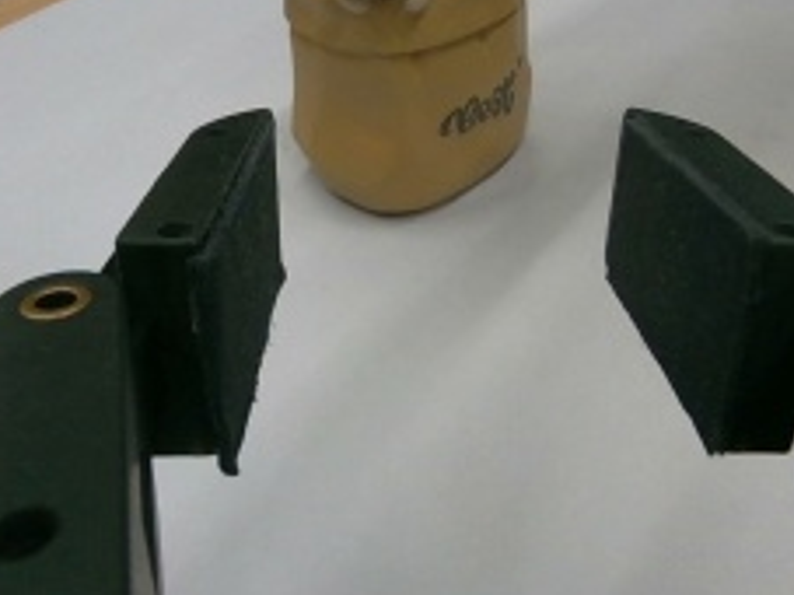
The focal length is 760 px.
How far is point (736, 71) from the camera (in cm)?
30.5
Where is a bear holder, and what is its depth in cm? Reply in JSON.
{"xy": [414, 78], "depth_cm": 22.6}
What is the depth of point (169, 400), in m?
0.083
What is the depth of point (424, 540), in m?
0.173
